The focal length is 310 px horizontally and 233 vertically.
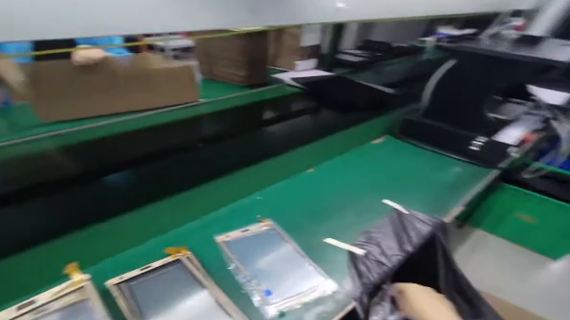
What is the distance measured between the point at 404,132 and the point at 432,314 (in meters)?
0.80

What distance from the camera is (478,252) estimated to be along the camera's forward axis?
1.56m

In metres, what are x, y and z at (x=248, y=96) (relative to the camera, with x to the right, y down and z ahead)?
(-0.167, -0.365, 1.442)

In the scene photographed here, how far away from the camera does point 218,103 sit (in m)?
1.31

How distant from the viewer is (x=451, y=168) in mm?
945

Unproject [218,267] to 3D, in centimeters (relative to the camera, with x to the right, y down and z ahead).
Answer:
(-11.2, 24.0, 47.8)

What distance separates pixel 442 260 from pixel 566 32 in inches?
61.75

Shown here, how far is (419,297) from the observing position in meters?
0.42

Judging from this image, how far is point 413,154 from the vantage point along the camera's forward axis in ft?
3.22

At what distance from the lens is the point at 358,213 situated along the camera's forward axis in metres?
0.71

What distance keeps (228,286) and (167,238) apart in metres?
0.17

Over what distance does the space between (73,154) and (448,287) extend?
113.8 cm

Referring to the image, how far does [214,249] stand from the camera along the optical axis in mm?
517

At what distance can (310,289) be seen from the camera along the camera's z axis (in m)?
0.46

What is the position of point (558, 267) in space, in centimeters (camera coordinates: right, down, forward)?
(138.7, 73.3, 161.2)

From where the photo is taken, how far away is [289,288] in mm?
454
